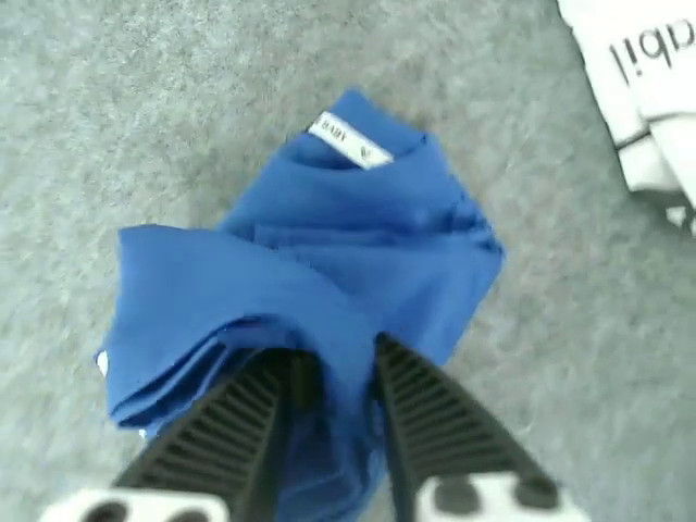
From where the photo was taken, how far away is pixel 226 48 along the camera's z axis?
0.240m

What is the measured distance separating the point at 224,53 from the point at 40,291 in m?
0.144

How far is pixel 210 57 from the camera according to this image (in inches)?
9.44

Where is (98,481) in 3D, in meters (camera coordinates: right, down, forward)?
(-0.115, 0.102, 0.228)

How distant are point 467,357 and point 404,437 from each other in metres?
0.144

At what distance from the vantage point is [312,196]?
0.643 feet

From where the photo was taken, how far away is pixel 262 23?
0.240 metres

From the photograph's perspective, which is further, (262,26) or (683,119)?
(262,26)

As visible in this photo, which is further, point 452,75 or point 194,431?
point 452,75

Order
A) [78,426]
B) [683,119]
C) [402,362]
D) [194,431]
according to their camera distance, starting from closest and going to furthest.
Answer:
1. [194,431]
2. [402,362]
3. [683,119]
4. [78,426]

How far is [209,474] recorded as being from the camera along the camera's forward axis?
0.270ft

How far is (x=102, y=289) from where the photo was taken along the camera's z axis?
0.234m

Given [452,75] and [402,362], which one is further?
[452,75]

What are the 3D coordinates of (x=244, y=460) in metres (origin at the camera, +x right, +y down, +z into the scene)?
(-0.018, 0.035, 0.086)

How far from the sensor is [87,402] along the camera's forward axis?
0.757 ft

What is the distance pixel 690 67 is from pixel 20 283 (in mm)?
318

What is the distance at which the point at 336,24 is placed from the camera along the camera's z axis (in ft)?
0.784

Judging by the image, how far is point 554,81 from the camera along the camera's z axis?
0.772 feet

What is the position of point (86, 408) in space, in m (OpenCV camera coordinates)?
(-0.121, 0.068, 0.231)

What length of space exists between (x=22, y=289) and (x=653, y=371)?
0.978 feet

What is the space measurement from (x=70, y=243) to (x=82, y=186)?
28mm

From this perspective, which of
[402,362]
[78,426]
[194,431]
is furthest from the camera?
[78,426]

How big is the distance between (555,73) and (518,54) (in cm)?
2.0
